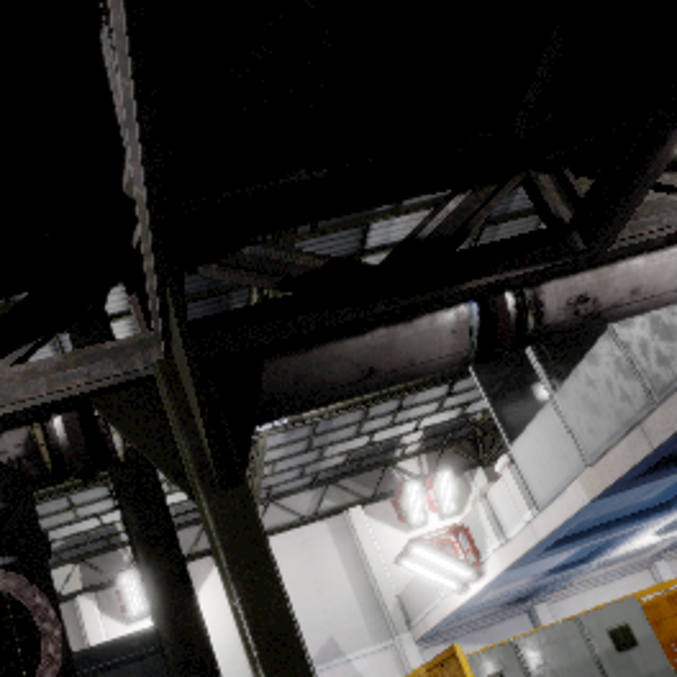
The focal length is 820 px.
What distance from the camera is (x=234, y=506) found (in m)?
2.97

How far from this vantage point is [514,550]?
582 inches

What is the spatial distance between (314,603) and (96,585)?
610 cm

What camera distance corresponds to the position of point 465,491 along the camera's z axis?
2471 centimetres

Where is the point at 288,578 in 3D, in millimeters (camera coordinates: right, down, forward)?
(-1455, 6935, 22550)

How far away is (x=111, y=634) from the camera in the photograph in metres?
21.1

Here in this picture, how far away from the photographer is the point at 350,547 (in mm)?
23278

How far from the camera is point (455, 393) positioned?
867 inches

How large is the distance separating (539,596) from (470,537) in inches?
285

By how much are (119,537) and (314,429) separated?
6.60 m

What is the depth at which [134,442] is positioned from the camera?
10.5ft

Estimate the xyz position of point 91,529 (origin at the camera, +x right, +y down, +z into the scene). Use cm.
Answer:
(-651, 511, 2061)

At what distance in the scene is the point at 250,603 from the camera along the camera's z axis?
2.79m

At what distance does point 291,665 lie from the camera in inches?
106

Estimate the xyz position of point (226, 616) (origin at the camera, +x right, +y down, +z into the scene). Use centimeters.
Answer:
(-312, 782, 2174)
